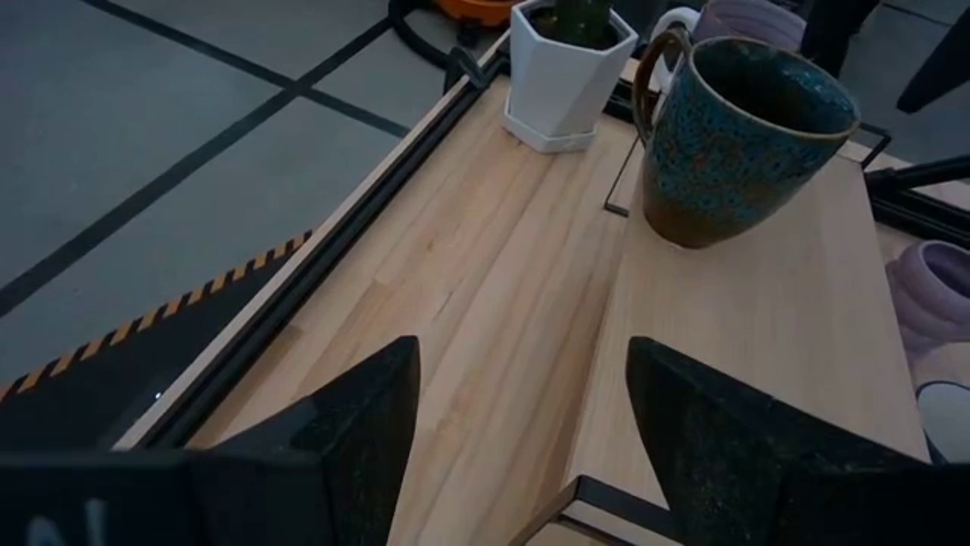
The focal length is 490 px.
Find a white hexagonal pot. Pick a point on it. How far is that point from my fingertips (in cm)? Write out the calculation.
Where the fingertips would meet: pixel (533, 363), depth ≈ 11.0 cm
White hexagonal pot: pixel (569, 69), depth ≈ 52.7 cm
Ahead = object depth − fingertip depth = 52.7 − 11.0 = 41.7 cm
Right of the fingertips ≈ 7.7 cm
Down from the fingertips ≈ -24.4 cm
Straight-line distance = √(ahead² + right² + down²) = √(41.7² + 7.7² + (-24.4)²) = 48.9 cm
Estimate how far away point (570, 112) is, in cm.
57.4
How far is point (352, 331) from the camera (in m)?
0.425
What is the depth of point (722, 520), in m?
0.073
